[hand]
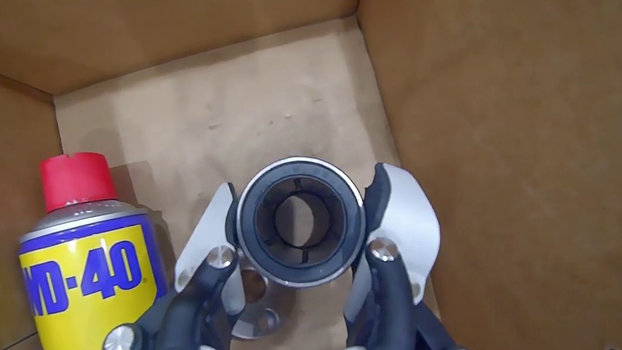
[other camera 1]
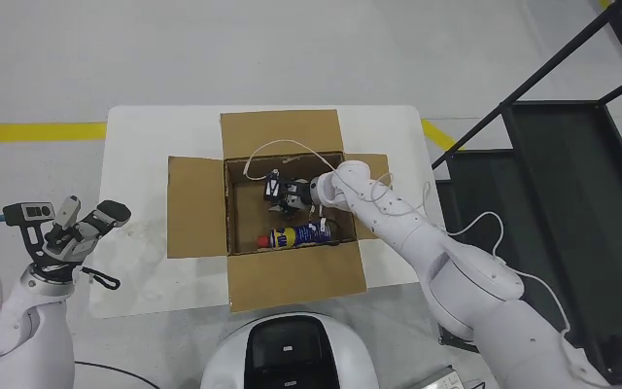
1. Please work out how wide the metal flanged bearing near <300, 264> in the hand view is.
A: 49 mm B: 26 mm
A
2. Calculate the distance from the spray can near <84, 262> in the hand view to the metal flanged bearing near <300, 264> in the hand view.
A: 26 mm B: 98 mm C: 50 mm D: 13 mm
B
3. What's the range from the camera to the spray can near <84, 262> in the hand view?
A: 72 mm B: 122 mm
B
